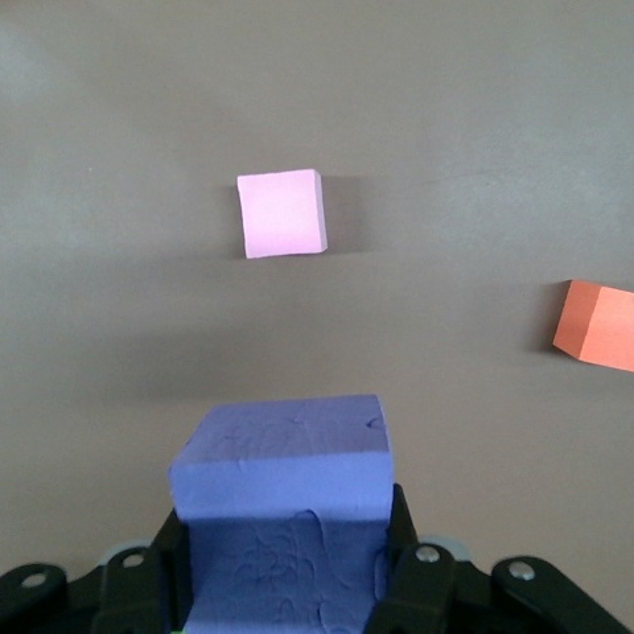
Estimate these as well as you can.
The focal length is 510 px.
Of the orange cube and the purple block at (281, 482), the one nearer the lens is the purple block.
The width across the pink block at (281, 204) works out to 0.060 meters.
